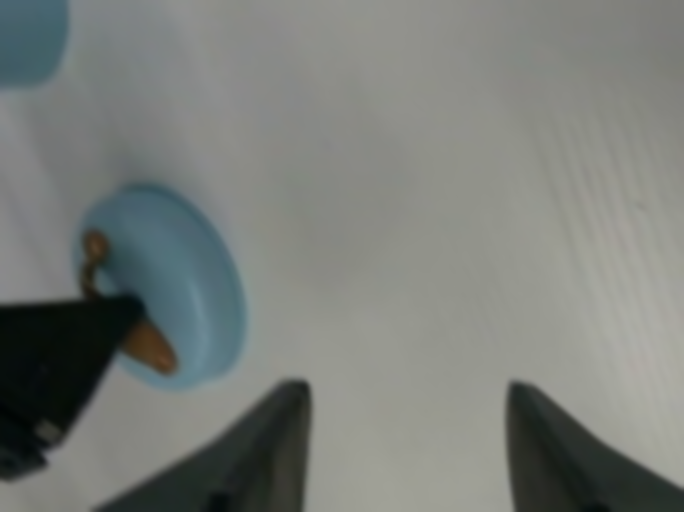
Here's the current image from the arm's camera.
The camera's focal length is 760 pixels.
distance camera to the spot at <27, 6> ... 36.9 centimeters
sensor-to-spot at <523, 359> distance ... 28.3 centimeters
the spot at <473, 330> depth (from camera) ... 29.3 centimeters
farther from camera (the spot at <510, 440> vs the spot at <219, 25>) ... The spot at <219, 25>
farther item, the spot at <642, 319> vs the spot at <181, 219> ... The spot at <181, 219>
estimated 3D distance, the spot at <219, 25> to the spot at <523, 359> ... 18.6 centimeters
